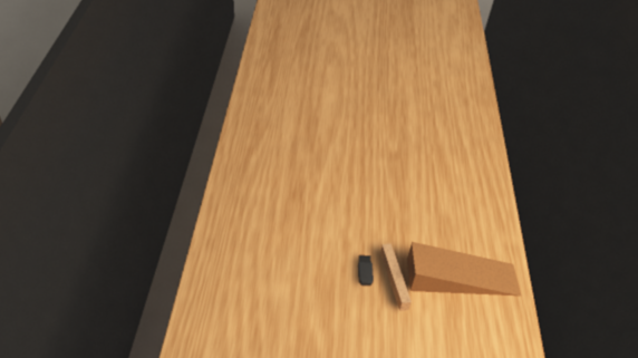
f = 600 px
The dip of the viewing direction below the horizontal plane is 45 deg.
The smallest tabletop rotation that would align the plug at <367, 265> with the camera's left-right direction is 90 deg.
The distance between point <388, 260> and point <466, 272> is 0.112 meters.
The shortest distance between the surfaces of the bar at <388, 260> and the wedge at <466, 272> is 0.011 meters.
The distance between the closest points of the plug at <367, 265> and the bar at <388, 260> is 0.019 meters.
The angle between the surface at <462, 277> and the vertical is 76 deg.
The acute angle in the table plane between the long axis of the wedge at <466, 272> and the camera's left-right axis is 0 deg.
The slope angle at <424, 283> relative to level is 90 deg.
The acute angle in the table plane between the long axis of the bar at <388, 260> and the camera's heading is 15 deg.
